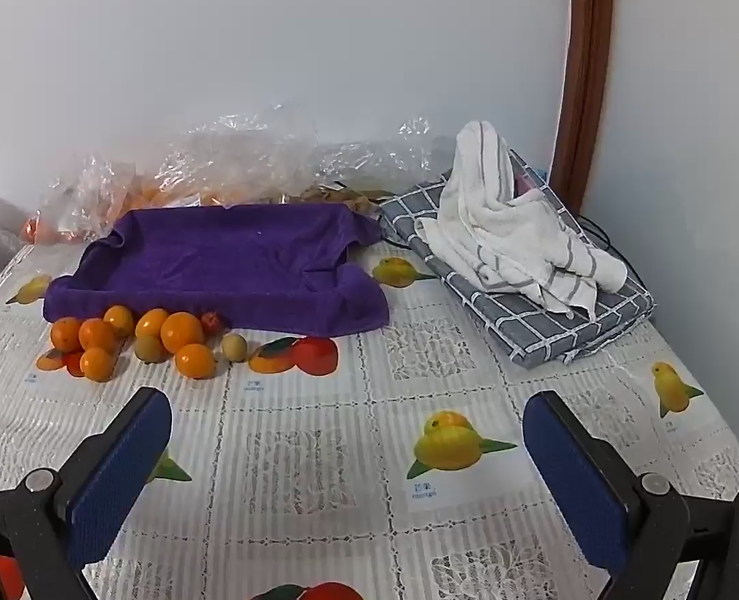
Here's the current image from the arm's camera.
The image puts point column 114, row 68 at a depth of 50 cm.
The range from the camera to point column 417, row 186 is 58 cm.
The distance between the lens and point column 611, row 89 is 53 cm.
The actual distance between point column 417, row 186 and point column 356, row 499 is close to 43 cm.
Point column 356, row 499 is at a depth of 27 cm.
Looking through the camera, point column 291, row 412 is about 33 cm away.
